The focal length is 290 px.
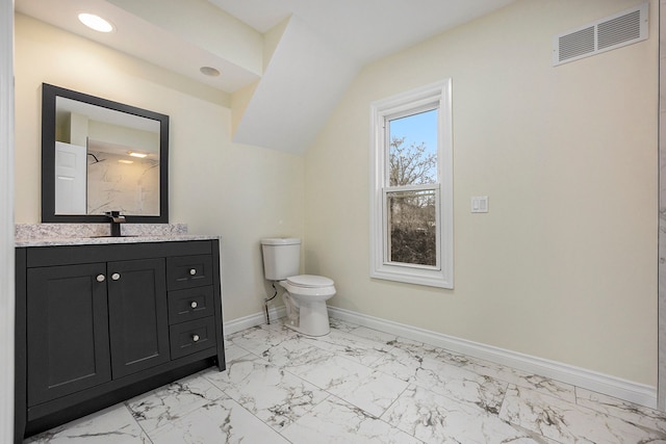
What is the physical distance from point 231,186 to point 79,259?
133 centimetres

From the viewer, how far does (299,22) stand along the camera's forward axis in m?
2.14

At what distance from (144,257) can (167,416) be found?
84 cm

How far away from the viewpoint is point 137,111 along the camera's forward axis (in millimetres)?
2057

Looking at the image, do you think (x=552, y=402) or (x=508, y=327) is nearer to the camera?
(x=552, y=402)

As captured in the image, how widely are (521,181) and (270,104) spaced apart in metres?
2.07

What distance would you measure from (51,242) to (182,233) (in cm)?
92

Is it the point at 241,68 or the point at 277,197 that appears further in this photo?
the point at 277,197

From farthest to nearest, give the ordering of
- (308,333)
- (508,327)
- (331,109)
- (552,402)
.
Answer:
(331,109)
(308,333)
(508,327)
(552,402)

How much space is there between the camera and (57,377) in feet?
4.41

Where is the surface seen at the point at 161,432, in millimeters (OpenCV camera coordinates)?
(-806, 990, 1359)

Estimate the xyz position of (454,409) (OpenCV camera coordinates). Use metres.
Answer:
(0.64, 0.99, 1.52)

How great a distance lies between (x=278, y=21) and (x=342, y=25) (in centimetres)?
48

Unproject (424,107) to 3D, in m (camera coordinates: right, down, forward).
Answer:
(0.77, -0.97, 2.46)

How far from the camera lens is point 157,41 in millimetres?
1875

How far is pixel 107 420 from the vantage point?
1439 mm

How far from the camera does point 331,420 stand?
4.70 feet

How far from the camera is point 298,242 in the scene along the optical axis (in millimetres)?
2877

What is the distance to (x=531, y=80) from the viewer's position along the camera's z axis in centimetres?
189

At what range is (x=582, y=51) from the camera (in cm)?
172

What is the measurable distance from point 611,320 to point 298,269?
7.62 ft

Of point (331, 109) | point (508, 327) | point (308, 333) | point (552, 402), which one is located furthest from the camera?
point (331, 109)

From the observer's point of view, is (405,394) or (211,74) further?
(211,74)
